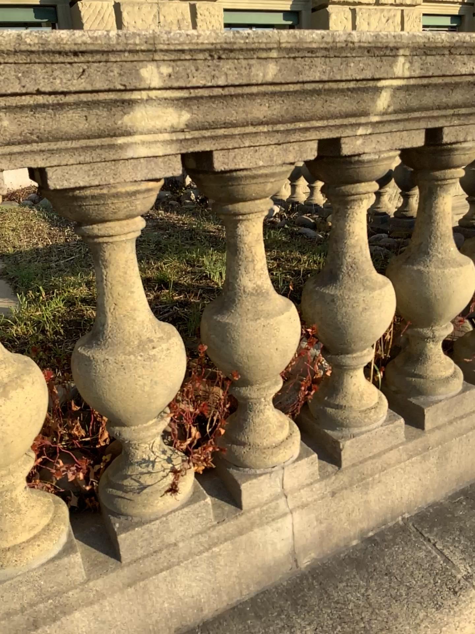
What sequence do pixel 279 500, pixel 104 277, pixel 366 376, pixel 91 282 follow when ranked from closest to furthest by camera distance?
pixel 104 277, pixel 91 282, pixel 279 500, pixel 366 376

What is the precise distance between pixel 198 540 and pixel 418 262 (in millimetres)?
778

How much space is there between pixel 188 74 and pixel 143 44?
68 mm

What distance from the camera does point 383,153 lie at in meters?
1.02

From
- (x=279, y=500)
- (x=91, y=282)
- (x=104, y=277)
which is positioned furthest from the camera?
(x=279, y=500)

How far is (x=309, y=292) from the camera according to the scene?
1.15m

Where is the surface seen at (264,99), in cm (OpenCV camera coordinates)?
(4, -32, 78)

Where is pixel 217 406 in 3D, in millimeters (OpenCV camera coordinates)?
(-42, 213, 1154)

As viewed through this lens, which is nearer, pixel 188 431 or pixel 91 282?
pixel 91 282

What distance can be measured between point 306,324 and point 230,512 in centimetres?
47

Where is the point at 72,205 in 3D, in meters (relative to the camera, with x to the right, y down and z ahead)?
(-0.25, -0.16, 0.80)

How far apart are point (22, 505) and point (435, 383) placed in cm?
97

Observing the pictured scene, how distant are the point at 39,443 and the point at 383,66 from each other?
1003 mm

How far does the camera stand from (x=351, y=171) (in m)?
1.02

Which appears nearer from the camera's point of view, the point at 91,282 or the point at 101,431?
the point at 91,282

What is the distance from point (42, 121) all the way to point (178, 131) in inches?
7.5

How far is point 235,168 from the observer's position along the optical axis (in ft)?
2.86

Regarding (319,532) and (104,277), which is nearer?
(104,277)

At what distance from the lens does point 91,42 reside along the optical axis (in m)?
0.64

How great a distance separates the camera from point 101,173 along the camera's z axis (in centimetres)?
75

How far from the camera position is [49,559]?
0.91 metres

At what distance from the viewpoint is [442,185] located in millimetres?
1152

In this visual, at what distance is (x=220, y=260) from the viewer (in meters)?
2.19
